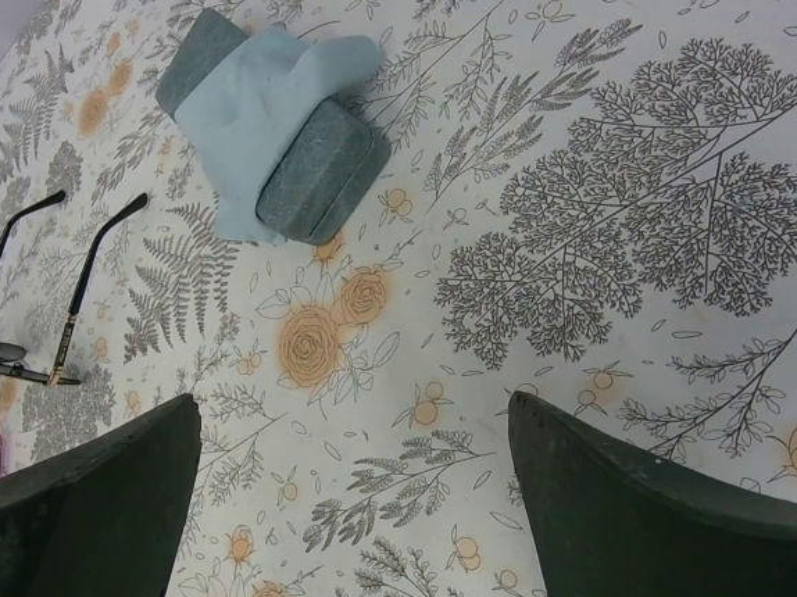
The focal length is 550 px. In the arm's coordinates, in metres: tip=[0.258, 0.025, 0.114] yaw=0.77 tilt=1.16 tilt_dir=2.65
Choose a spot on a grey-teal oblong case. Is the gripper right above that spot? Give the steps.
Grey-teal oblong case: pixel (326, 172)
Where the gripper would land: (492, 421)
Gap right in the picture ≈ -0.060 m
Gap up in the picture ≈ 0.116 m
Picture right, in the arm's axes = (cos(yaw), sin(yaw)) = (cos(0.77), sin(0.77)) = (0.718, 0.696)
Picture up, in the arm's axes = (-sin(yaw), cos(yaw)) = (-0.696, 0.718)
Move = gap right × picture right + gap up × picture up = -0.060 × (0.718, 0.696) + 0.116 × (-0.696, 0.718) = (-0.124, 0.042) m
Goal = tip + move = (0.258, 0.025) + (-0.124, 0.042) = (0.134, 0.067) m
Distance to move = √((-0.124)² + 0.042²) = 0.131 m
Lined up (within 0.02 m)? 0.131 ≥ 0.02, so no
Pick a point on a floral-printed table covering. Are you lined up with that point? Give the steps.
Floral-printed table covering: pixel (631, 208)
Where the gripper would land: (492, 421)
Gap right in the picture ≈ 0.062 m
Gap up in the picture ≈ 0.079 m
Picture right, in the arm's axes = (cos(yaw), sin(yaw)) = (cos(0.77), sin(0.77)) = (0.718, 0.696)
Picture up, in the arm's axes = (-sin(yaw), cos(yaw)) = (-0.696, 0.718)
Move = gap right × picture right + gap up × picture up = 0.062 × (0.718, 0.696) + 0.079 × (-0.696, 0.718) = (-0.010, 0.100) m
Goal = tip + move = (0.258, 0.025) + (-0.010, 0.100) = (0.248, 0.125) m
Distance to move = √((-0.010)² + 0.100²) = 0.100 m
Lined up (within 0.02 m)? 0.100 ≥ 0.02, so no
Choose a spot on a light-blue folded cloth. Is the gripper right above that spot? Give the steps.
Light-blue folded cloth: pixel (271, 113)
Where the gripper would land: (492, 421)
Gap right in the picture ≈ -0.087 m
Gap up in the picture ≈ 0.153 m
Picture right, in the arm's axes = (cos(yaw), sin(yaw)) = (cos(0.77), sin(0.77)) = (0.718, 0.696)
Picture up, in the arm's axes = (-sin(yaw), cos(yaw)) = (-0.696, 0.718)
Move = gap right × picture right + gap up × picture up = -0.087 × (0.718, 0.696) + 0.153 × (-0.696, 0.718) = (-0.169, 0.049) m
Goal = tip + move = (0.258, 0.025) + (-0.169, 0.049) = (0.089, 0.074) m
Distance to move = √((-0.169)² + 0.049²) = 0.176 m
Lined up (within 0.02 m)? 0.176 ≥ 0.02, so no
